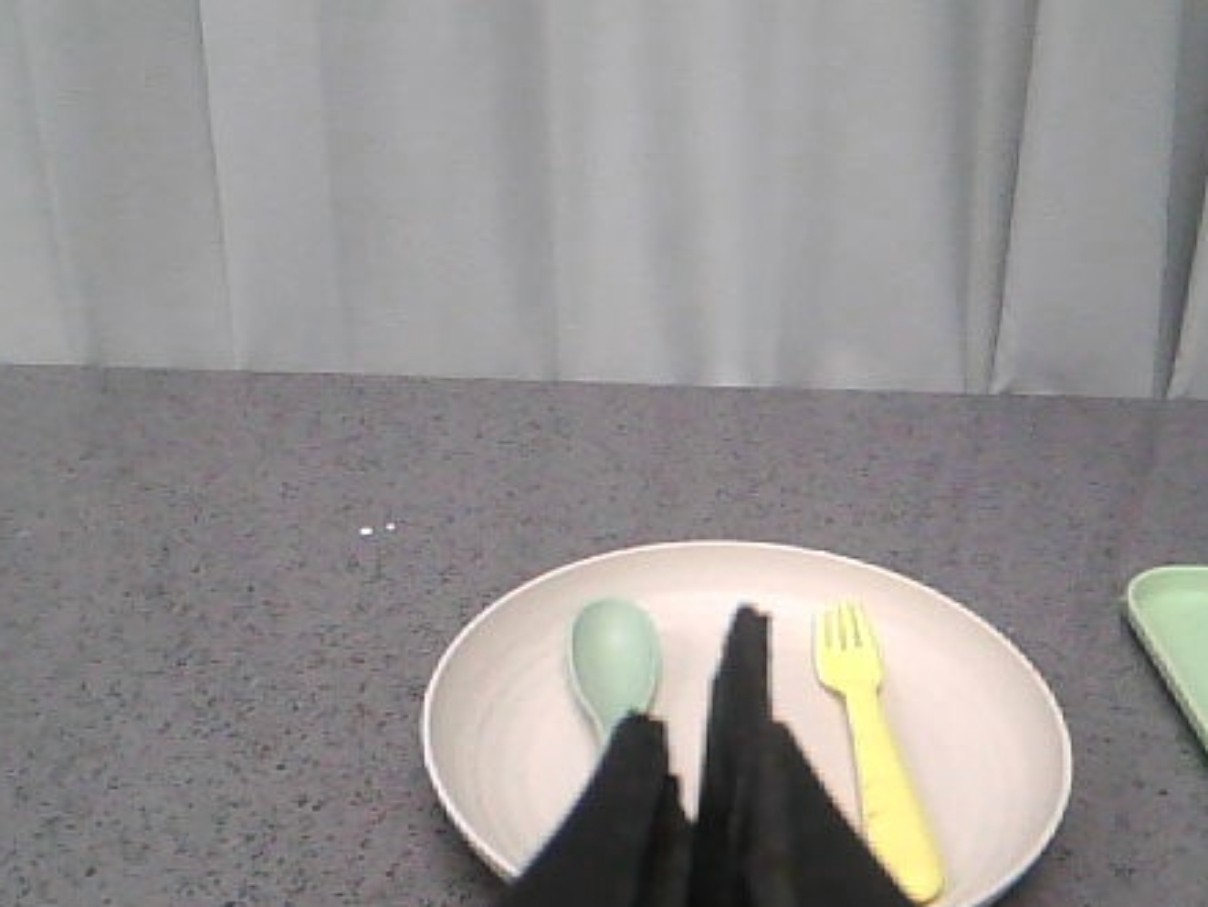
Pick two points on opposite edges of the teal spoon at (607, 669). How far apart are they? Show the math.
Actual size ≈ 3.3 cm
Edge pixels: (571, 669), (658, 669)
Size in pixels = 658 − 571 = 87 px
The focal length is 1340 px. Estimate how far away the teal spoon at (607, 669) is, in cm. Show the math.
Depth = focal length × actual size / size in pixels = 1340 × 3.3 / 87 = 50.8 cm
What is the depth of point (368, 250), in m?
0.743
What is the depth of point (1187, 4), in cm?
70.0
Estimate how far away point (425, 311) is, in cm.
76.1
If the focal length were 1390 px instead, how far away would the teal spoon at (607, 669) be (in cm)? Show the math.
Depth = focal length × actual size / size in pixels = 1390 × 3.3 / 87 = 52.7 cm
